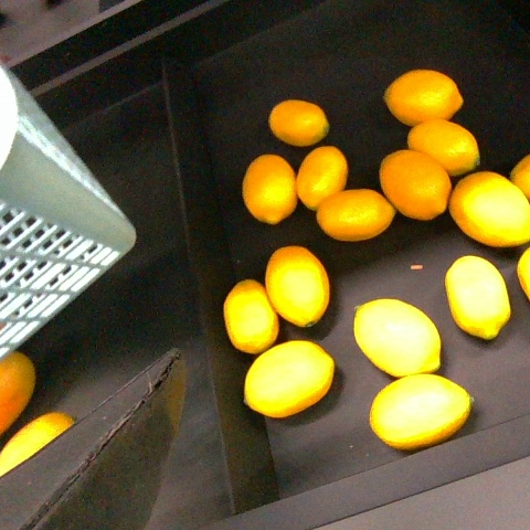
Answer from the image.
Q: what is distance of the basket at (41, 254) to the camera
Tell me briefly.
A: 278 mm, roughly.
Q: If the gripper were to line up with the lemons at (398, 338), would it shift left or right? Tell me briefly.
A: Right, judging by the image.
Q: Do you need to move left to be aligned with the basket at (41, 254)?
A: Yes
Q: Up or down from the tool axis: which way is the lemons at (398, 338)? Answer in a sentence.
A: The gripper should go down.
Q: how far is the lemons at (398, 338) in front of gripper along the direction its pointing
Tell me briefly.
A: Around 235 mm to go.
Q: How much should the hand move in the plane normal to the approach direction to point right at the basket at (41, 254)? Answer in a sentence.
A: Move the gripper 193 mm to the left and 61 mm down.
